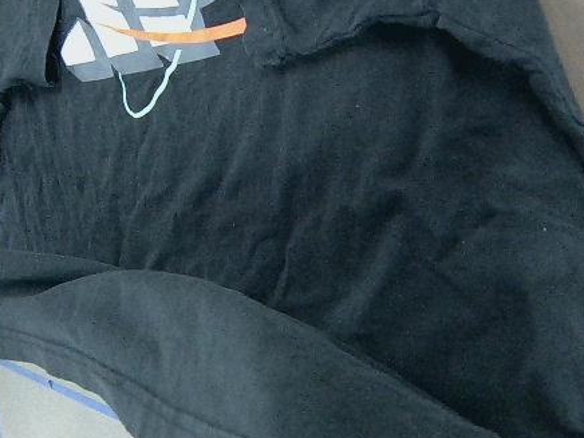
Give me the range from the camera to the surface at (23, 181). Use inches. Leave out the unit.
21.4
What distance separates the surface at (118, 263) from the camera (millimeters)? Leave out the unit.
475
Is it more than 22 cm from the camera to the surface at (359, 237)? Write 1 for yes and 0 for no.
1
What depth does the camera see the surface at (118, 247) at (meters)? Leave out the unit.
0.469
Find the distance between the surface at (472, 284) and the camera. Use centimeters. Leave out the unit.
28.8
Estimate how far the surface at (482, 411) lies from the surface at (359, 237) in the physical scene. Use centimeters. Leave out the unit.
10.2
